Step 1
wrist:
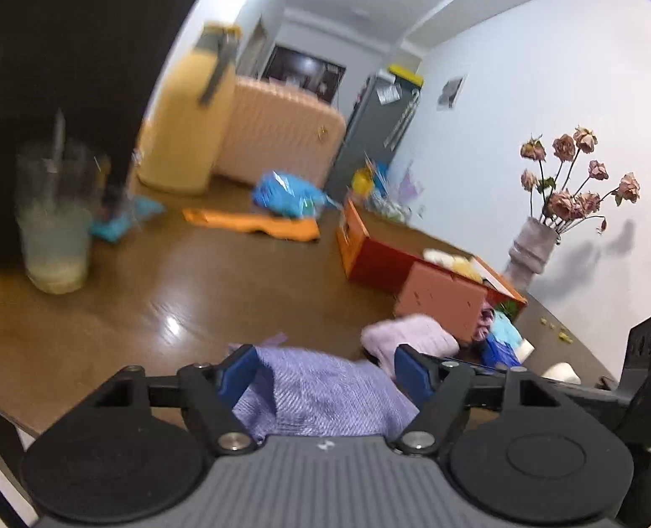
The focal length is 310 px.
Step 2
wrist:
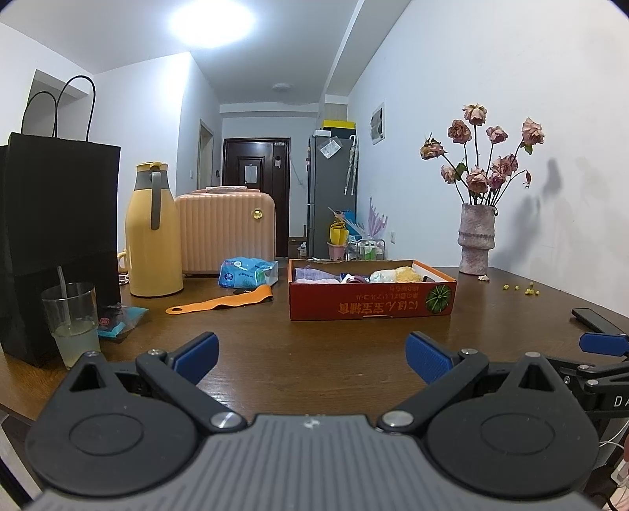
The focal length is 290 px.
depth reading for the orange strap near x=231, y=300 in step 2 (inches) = 23.7
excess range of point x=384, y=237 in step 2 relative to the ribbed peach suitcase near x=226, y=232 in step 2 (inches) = 65.6
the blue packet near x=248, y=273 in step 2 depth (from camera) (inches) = 27.3
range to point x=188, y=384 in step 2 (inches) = 2.8
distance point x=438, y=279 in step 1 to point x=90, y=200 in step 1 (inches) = 14.4
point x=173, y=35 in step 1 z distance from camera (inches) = 10.9
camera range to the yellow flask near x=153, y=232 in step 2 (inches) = 22.6
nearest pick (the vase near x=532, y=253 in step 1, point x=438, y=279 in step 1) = point x=438, y=279 in step 1
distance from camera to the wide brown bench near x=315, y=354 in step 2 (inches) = 15.7
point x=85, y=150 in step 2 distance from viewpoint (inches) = 13.4
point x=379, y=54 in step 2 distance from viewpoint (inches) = 88.9
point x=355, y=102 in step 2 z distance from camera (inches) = 126.9
